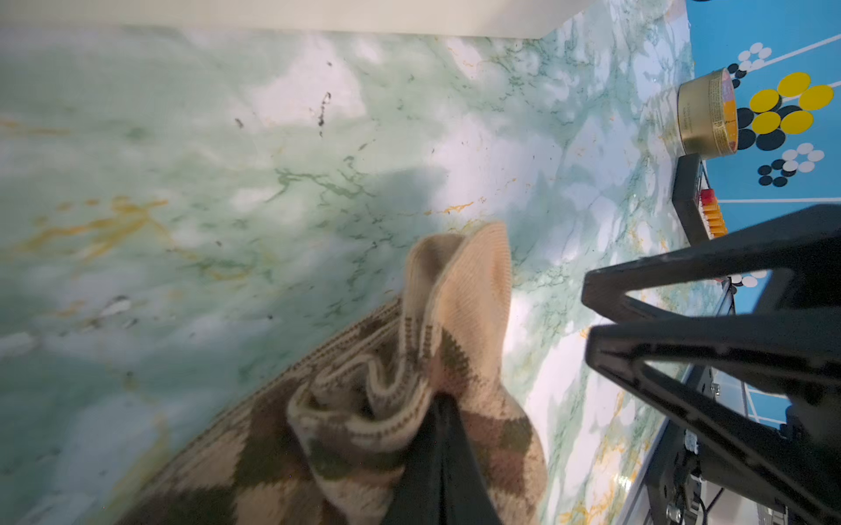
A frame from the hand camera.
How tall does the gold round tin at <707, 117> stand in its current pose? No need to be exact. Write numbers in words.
Four centimetres
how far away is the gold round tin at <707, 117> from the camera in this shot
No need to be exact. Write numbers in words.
Thirty-four centimetres
